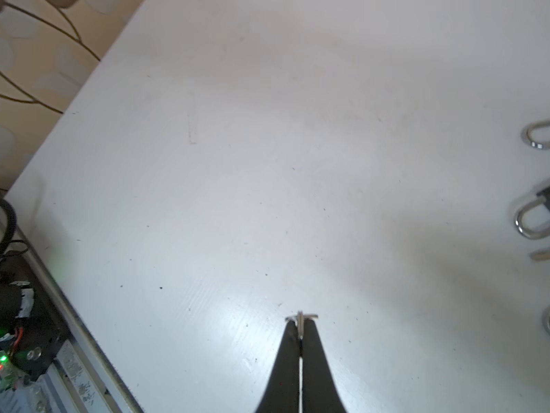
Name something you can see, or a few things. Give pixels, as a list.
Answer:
- small silver key (300, 317)

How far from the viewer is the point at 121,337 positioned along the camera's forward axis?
29.9cm

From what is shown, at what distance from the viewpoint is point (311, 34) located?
1.018ft

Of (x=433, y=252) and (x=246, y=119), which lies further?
(x=246, y=119)

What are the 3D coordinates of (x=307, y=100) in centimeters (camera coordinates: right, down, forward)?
(4.2, -12.4, 28.4)

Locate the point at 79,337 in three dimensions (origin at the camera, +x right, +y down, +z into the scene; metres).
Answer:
(-0.239, 0.151, 0.321)

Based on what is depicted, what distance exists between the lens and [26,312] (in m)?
0.349

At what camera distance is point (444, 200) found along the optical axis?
0.638 ft

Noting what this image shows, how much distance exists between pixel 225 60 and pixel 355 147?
254 mm

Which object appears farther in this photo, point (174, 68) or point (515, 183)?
point (174, 68)

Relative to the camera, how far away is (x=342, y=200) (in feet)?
0.764

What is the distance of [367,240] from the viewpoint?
0.698ft

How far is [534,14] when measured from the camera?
0.202 meters

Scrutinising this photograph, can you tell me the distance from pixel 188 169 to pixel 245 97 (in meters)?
0.121

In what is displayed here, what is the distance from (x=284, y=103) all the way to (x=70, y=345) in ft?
1.279

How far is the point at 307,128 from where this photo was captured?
10.72 inches

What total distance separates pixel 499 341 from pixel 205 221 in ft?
0.978

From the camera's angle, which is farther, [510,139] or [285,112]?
[285,112]
